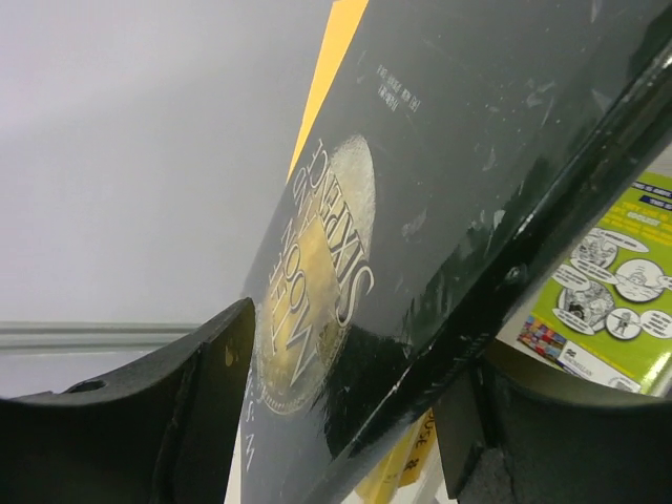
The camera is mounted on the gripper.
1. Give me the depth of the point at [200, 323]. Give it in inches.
25.9 in
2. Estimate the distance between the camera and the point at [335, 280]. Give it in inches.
5.1 in
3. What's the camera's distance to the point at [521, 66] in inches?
3.1 in
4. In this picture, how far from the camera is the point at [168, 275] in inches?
22.5 in
